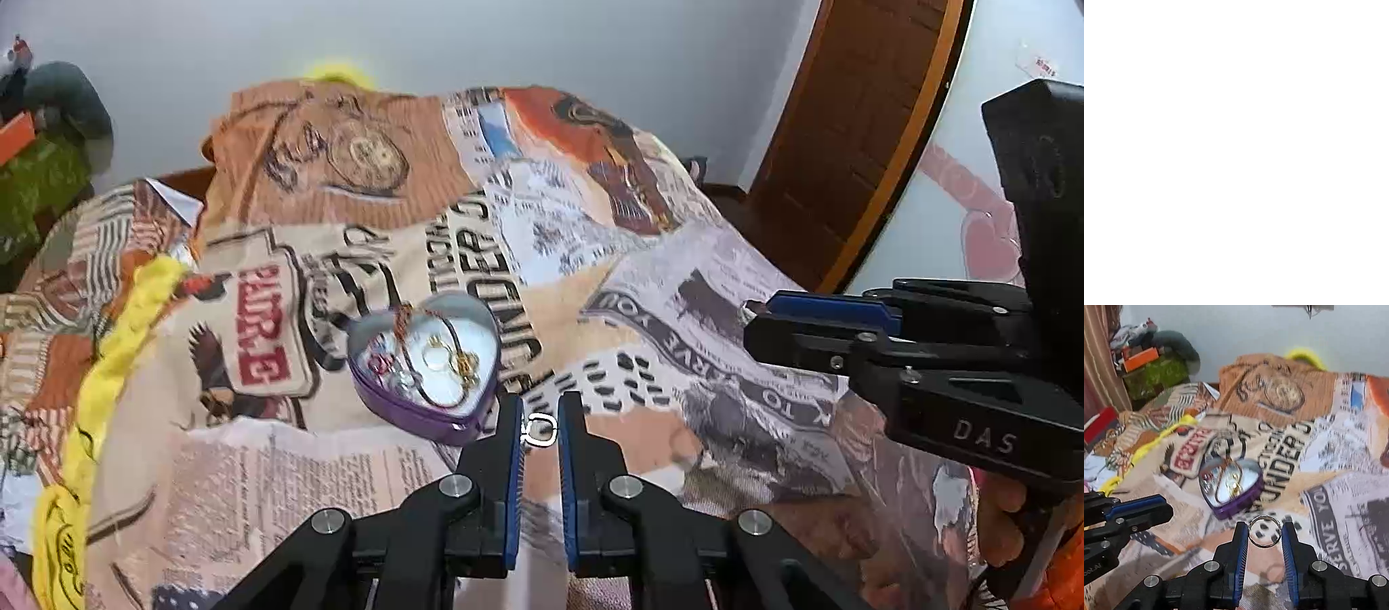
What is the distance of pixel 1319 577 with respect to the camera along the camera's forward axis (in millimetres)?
62

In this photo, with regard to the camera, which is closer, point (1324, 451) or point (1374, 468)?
point (1374, 468)

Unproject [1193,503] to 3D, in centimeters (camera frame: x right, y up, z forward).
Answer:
(-7.0, -7.2, 30.4)

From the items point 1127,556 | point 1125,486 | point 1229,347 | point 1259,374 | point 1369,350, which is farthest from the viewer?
point 1229,347

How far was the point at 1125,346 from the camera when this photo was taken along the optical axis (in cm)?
130.4

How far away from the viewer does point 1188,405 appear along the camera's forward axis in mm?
994

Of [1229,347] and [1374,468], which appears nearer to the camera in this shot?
[1374,468]

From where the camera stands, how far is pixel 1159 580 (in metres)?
0.064

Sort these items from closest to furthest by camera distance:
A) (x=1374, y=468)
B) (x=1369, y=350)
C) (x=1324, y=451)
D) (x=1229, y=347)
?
(x=1374, y=468), (x=1324, y=451), (x=1369, y=350), (x=1229, y=347)

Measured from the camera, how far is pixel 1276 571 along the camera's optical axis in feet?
0.548

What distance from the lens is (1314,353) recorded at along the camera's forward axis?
1.147 m

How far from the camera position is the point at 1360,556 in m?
0.164

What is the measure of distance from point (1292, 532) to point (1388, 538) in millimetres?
187

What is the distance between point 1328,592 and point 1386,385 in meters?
0.745

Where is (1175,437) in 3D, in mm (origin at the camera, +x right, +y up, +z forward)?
(-137, 47, 427)

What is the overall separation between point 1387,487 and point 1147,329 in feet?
5.896

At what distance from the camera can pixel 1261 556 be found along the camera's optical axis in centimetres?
18.2

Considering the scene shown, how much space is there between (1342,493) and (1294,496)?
6.5cm

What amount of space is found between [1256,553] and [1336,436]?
30.1cm

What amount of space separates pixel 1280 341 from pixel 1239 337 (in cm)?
32.2

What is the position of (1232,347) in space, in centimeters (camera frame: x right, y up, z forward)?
(-5.5, 87.0, 138.5)

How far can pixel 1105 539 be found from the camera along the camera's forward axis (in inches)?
4.13

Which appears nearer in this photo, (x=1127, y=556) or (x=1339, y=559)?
(x=1339, y=559)
